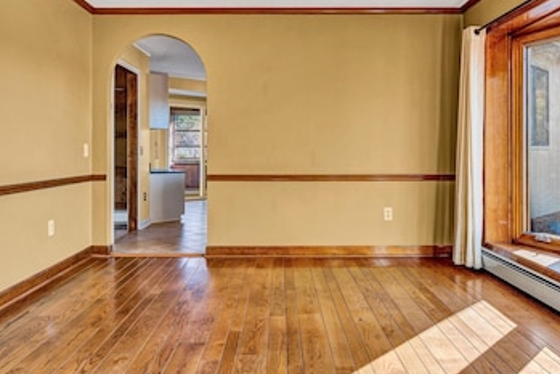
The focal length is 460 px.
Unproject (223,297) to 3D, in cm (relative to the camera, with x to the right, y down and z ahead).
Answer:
(-39, 75, 325)

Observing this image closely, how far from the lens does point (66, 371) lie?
2.20 m

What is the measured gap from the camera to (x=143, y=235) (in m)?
5.53

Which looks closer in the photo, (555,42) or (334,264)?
(555,42)

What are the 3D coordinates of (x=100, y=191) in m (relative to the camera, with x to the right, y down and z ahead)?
(-1.70, 0.03, 4.38)

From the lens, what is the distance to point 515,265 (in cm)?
343

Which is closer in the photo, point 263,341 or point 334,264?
point 263,341

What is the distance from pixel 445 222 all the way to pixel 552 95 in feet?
4.83

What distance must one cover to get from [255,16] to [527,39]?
92.4 inches

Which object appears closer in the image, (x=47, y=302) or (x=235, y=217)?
(x=47, y=302)

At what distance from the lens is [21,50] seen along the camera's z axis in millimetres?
3103

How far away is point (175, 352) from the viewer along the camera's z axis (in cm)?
240

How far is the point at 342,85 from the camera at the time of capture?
4315mm

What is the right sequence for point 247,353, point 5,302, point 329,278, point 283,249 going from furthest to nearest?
1. point 283,249
2. point 329,278
3. point 5,302
4. point 247,353

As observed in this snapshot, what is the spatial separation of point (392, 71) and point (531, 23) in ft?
4.00

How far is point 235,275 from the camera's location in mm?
3817

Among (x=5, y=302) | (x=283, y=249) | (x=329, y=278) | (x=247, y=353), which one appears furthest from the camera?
(x=283, y=249)

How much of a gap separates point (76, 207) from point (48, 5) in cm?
171

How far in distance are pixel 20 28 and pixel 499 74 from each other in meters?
3.76

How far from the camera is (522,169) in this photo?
381 cm

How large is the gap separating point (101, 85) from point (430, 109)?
10.3 ft

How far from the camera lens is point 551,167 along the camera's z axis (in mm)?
3547

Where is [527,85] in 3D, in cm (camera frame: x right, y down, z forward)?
(204, -84, 376)
